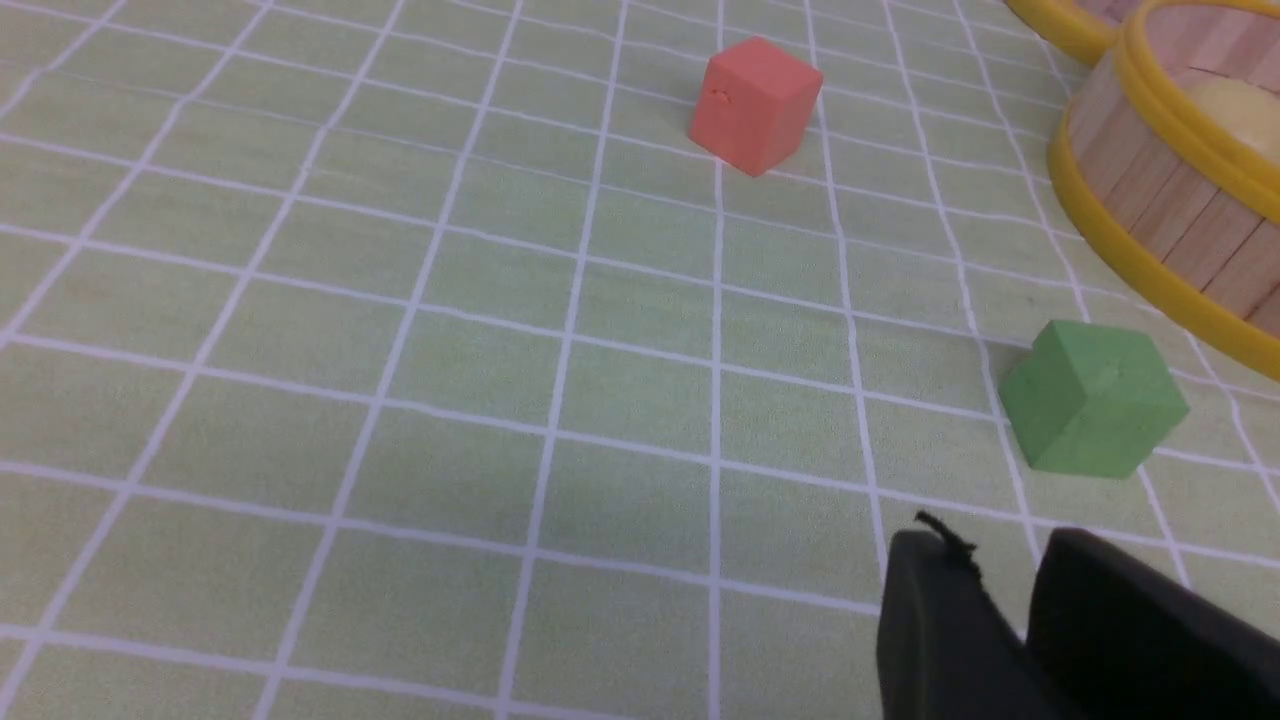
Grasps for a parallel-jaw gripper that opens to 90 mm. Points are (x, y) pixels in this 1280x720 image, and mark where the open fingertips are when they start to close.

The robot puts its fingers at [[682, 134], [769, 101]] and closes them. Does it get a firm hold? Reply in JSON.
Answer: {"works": true}

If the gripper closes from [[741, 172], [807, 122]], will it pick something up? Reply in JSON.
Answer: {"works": true}

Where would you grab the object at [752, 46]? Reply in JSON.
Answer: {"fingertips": [[694, 96], [804, 162]]}

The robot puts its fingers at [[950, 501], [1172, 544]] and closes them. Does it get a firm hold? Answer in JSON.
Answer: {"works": false, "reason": "misses"}

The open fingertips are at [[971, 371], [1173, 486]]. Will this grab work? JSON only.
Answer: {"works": true}

